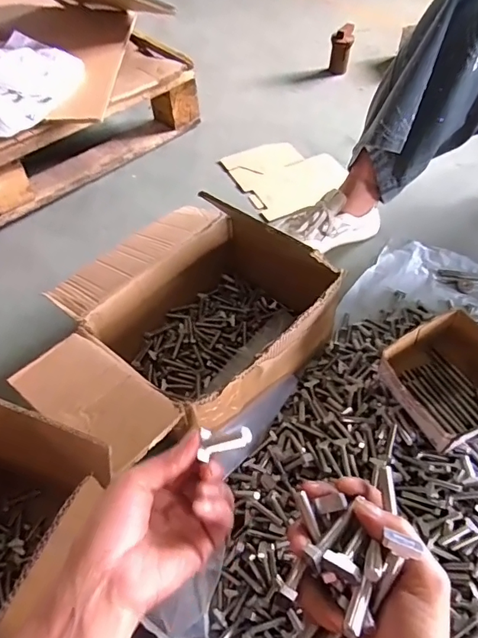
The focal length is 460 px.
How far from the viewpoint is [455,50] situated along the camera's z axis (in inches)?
27.04

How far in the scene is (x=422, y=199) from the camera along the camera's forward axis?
1064 millimetres

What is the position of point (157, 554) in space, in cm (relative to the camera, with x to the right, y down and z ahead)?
(-5.0, 14.3, 28.1)

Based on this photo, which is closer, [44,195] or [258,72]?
[44,195]

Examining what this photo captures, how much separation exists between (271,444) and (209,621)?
9.39 inches

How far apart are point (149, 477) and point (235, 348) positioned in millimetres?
498

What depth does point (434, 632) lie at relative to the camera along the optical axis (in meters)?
0.245

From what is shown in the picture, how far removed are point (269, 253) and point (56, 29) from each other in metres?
0.973

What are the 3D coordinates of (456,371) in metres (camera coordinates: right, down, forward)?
(0.322, 0.078, 0.684)

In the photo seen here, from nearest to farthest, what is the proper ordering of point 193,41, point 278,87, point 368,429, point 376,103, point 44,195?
point 368,429, point 376,103, point 44,195, point 278,87, point 193,41

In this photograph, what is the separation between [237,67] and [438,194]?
0.798 meters

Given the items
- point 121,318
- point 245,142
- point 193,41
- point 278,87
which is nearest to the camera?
point 121,318

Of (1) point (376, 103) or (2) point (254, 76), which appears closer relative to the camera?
(1) point (376, 103)

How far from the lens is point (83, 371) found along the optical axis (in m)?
0.620

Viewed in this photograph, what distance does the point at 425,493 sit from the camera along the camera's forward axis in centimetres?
60.9

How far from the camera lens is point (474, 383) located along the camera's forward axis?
0.668 m

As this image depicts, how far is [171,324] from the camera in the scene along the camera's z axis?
0.827 meters

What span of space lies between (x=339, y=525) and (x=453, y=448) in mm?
437

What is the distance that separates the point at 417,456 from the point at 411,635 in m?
0.431

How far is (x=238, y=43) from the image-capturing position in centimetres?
156.9

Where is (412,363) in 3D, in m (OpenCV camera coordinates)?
(0.262, 0.066, 0.697)

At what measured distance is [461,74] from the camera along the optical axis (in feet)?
2.306

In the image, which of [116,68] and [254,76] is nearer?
[116,68]
